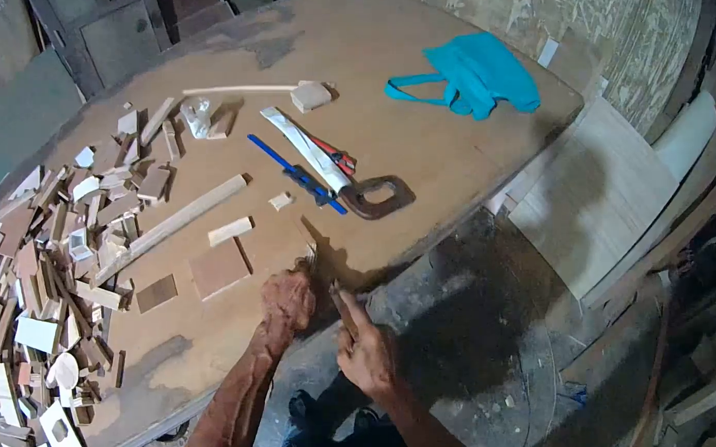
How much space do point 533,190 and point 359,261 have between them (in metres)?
1.347

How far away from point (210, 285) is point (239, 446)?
0.296 m

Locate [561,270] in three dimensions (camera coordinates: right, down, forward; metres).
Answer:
(1.083, 0.205, 1.406)

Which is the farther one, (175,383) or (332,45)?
(332,45)

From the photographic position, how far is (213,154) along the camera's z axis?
649 mm

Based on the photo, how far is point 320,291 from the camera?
50.4cm

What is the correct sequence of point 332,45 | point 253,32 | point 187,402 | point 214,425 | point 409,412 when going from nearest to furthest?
point 214,425 → point 409,412 → point 187,402 → point 332,45 → point 253,32

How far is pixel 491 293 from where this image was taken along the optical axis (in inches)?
55.00

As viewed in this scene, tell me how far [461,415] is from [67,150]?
1.839 m

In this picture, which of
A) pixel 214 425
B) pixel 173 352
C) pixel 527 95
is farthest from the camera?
pixel 527 95

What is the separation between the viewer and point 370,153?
2.158 feet

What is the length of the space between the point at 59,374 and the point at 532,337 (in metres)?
1.735

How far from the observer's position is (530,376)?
47.20 inches

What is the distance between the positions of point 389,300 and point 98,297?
1.122m

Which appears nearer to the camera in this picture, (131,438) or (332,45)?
(131,438)

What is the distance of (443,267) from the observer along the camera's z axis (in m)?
1.453

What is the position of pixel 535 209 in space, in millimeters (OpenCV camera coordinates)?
(930, -98, 1472)

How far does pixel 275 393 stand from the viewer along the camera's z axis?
1.188 m

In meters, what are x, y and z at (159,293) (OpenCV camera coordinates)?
(-0.363, 0.123, 0.490)

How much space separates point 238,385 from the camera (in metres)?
0.315

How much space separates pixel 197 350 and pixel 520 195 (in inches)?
64.05

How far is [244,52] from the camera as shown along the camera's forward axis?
2.891 ft
